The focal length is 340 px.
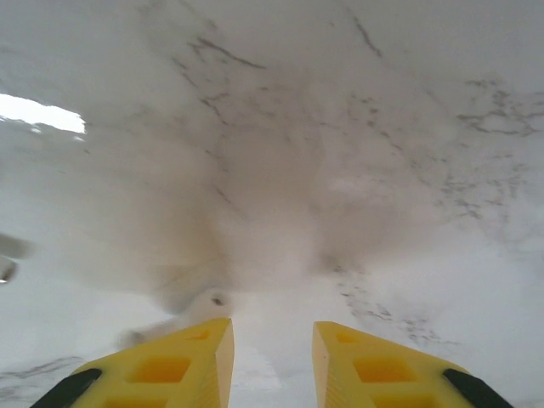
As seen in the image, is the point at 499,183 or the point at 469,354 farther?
the point at 469,354

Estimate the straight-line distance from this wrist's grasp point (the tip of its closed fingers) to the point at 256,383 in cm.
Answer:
6.7

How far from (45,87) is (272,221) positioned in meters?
0.06

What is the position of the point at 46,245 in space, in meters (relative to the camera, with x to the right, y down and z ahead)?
(-0.054, 0.009, 0.079)

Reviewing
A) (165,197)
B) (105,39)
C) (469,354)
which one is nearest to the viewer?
(105,39)

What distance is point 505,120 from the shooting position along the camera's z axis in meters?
0.08

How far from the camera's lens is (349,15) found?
0.201 feet

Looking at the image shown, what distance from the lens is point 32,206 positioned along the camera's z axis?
73mm

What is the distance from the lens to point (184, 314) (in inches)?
4.17

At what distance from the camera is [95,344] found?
107mm

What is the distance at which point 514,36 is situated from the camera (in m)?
0.07

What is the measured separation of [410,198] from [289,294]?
1.90 inches

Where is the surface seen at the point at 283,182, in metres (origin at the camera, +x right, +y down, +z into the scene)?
(0.003, -0.006, 0.082)

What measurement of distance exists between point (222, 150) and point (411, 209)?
58 millimetres

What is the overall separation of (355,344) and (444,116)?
57mm

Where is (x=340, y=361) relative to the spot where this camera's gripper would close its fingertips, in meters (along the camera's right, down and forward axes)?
(0.013, -0.005, -0.027)

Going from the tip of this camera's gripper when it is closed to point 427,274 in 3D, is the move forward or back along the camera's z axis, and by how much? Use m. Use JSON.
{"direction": "forward", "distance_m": 0.025}

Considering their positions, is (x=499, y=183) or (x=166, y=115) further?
(x=499, y=183)

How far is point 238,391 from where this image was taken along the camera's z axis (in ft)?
0.48

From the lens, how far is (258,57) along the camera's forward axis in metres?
0.06

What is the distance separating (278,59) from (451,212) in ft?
0.23

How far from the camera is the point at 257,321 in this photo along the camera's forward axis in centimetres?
11.6

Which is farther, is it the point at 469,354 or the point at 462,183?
the point at 469,354

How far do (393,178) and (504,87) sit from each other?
0.03 m

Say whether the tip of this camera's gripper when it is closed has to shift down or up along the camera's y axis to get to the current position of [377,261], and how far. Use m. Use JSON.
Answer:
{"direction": "up", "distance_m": 0.018}

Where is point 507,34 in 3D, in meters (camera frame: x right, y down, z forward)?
(0.049, -0.036, 0.069)

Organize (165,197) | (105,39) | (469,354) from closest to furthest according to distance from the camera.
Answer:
(105,39), (165,197), (469,354)
